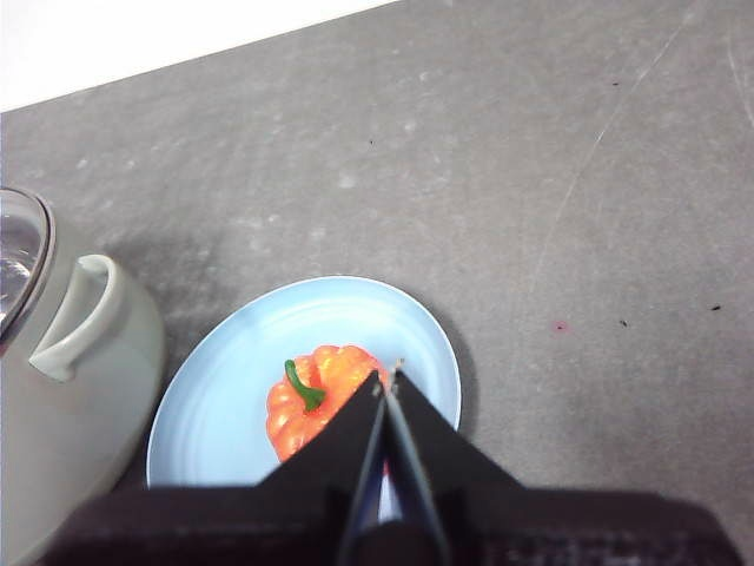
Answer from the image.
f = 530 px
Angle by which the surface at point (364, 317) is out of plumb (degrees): 69 degrees
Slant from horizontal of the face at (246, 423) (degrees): 1 degree
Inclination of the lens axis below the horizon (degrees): 49 degrees
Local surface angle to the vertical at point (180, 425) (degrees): 37 degrees
